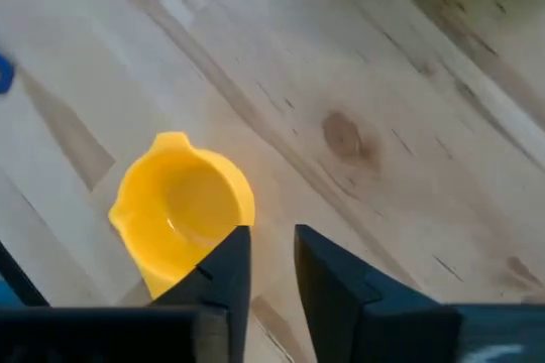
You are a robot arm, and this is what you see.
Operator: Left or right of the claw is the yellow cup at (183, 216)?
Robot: left
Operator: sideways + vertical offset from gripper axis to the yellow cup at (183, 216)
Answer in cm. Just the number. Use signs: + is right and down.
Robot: -4.8, 3.4
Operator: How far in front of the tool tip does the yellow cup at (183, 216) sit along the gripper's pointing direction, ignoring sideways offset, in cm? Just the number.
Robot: 8.4
